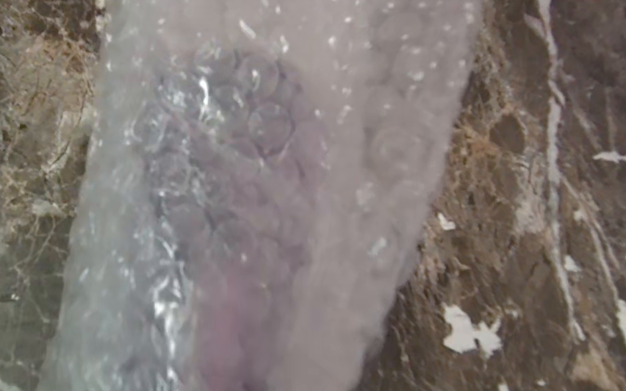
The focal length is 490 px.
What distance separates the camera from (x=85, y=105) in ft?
0.509

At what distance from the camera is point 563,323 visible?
21.2 cm

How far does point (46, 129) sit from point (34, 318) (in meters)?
0.057

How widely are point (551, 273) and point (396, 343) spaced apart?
7.2 cm

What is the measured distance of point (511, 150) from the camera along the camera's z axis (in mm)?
226

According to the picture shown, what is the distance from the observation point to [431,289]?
192mm

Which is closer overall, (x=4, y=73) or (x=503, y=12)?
(x=4, y=73)

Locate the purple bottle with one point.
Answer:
(236, 178)

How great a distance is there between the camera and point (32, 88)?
149 mm

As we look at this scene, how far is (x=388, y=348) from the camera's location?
0.588 feet

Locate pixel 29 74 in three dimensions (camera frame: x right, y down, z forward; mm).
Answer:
(-96, -39, 149)

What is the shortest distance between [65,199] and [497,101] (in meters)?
0.179

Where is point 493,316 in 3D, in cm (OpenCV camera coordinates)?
(6.0, 3.9, 20.0)

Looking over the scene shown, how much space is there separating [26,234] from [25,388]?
0.041 m

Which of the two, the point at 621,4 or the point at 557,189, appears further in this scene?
the point at 621,4

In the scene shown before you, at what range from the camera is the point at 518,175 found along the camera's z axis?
224mm

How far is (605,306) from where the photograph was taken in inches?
8.74

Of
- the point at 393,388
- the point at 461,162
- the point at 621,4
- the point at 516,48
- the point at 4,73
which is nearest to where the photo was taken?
the point at 4,73
